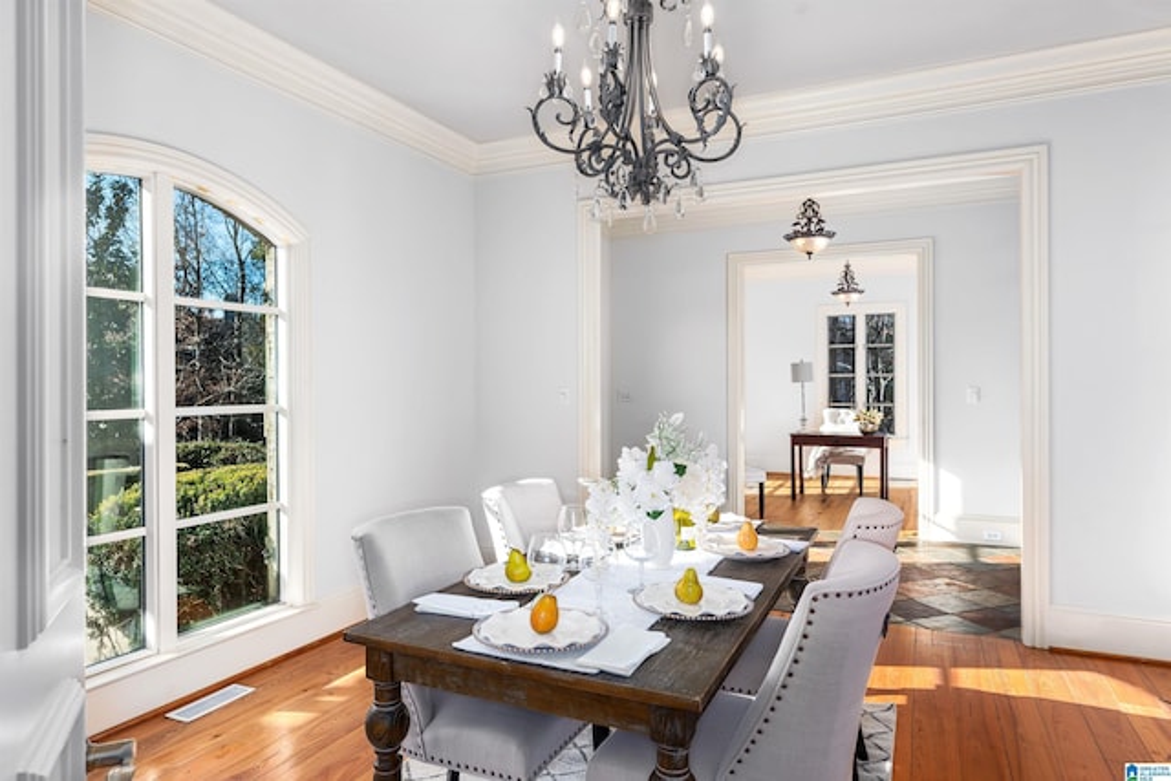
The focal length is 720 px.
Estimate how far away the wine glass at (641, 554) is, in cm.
228.7
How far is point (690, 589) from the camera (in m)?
1.939
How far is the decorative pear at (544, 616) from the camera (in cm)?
171.9
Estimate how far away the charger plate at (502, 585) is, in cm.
220.7
